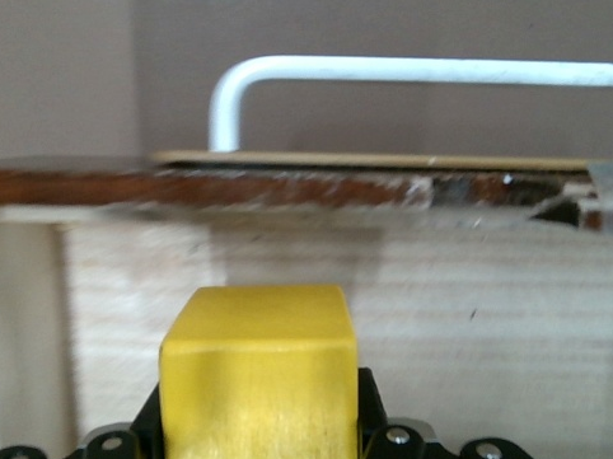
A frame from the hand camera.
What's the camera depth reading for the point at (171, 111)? approx. 29.1 cm
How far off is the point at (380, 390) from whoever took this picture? approx. 21.1 cm
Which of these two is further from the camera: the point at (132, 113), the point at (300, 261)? the point at (132, 113)
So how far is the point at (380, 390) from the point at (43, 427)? approx. 13.5 cm
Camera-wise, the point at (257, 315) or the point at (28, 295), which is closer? the point at (257, 315)
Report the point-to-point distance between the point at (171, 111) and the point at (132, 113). approx. 2.3 cm
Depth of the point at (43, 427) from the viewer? approx. 19.0 cm
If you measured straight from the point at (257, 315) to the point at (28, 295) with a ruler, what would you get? approx. 9.7 cm
